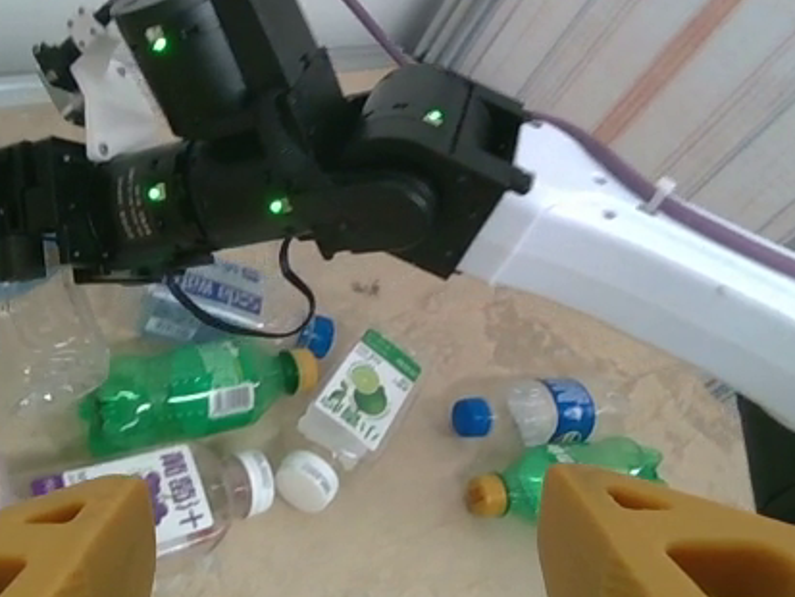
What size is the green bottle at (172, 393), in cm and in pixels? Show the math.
Physical size ≈ 14.8 cm
Edge pixels: (82, 414), (300, 366)
Size in the image = √((300 - 82)² + (414 - 366)²) = 223 px
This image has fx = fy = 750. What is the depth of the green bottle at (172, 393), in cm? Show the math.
Distance from the camera = focal length × physical size / size in the image = 750 × 14.8 / 223 = 49.8 cm
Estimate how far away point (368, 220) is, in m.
0.297
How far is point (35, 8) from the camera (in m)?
0.686
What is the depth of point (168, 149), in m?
0.354
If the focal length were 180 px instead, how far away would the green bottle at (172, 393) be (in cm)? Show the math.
Distance from the camera = focal length × physical size / size in the image = 180 × 14.8 / 223 = 11.9 cm
